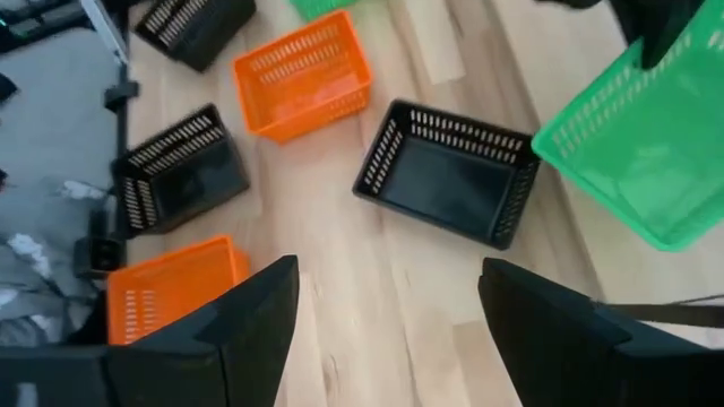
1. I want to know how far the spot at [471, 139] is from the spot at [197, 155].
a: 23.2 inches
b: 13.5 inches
b
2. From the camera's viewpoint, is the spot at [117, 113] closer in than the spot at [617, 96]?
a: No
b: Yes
a
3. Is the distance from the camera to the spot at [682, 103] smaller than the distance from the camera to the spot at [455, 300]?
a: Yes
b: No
a
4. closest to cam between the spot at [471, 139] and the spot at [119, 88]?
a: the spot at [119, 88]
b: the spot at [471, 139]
b
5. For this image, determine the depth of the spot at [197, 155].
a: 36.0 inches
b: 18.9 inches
b
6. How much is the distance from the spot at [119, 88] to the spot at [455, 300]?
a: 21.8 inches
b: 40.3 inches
a
